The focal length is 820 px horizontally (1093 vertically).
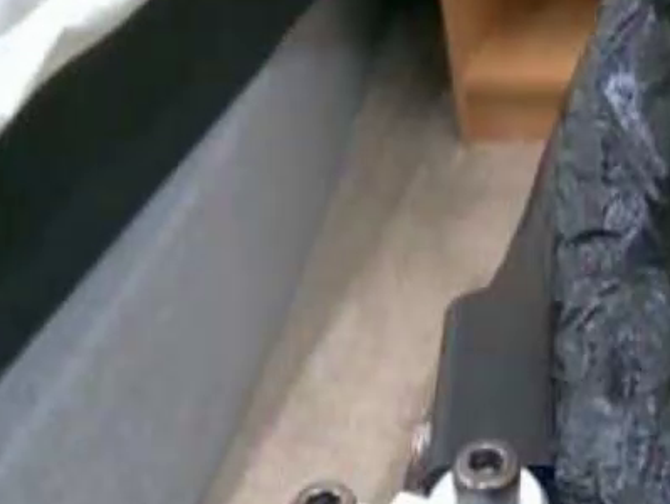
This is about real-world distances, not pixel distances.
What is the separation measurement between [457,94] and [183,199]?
0.40 m

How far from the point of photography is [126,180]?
63.9cm

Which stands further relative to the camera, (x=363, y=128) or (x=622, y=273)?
(x=363, y=128)

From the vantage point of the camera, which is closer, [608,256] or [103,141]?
[608,256]

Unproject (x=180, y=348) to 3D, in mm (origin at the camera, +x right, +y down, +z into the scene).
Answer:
(-117, 57, 683)

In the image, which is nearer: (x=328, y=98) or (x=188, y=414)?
(x=188, y=414)

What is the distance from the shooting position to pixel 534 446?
0.327ft

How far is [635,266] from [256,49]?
0.70 m

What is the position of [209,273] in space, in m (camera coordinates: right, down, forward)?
(-0.101, 0.013, 0.721)

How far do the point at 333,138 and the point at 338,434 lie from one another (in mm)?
337

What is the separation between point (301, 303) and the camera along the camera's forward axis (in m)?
0.86

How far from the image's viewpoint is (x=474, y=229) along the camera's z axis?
869mm

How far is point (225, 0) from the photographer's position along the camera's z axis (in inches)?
28.68

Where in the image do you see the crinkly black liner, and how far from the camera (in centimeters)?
(635, 328), 9.9 centimeters

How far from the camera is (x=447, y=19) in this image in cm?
93.1

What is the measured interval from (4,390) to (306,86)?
441mm

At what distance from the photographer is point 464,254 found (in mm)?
848

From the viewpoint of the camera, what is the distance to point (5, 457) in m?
0.54
